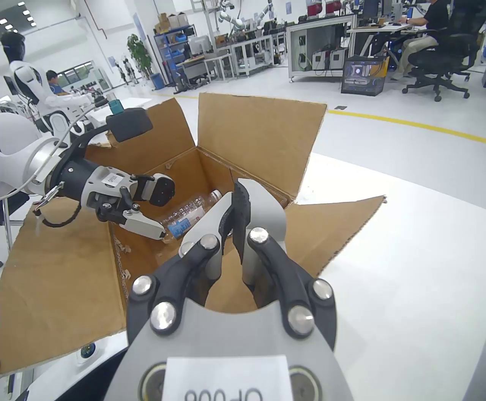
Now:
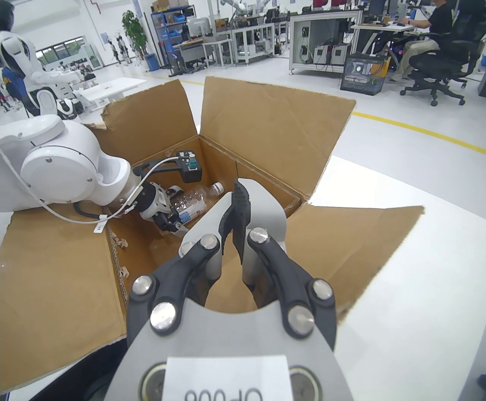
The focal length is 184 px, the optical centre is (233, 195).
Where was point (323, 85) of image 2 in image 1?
[324, 90]
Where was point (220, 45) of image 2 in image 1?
[221, 60]
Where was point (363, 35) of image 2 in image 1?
[360, 38]
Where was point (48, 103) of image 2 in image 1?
[61, 126]
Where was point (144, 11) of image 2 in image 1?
[147, 34]
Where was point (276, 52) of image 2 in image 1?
[276, 62]
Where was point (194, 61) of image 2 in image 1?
[197, 77]
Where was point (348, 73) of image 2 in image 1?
[347, 76]
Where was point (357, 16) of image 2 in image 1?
[352, 21]
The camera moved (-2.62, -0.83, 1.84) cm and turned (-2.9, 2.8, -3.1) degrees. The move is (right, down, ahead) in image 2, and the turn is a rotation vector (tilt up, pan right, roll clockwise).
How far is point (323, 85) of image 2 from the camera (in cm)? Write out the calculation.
Same point in image 1: (324, 90)
Lens distortion: too large to triangulate
Depth ≈ 263.0 cm
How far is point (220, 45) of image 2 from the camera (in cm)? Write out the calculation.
Same point in image 1: (221, 60)
Lens distortion: too large to triangulate
Depth ≈ 430.1 cm
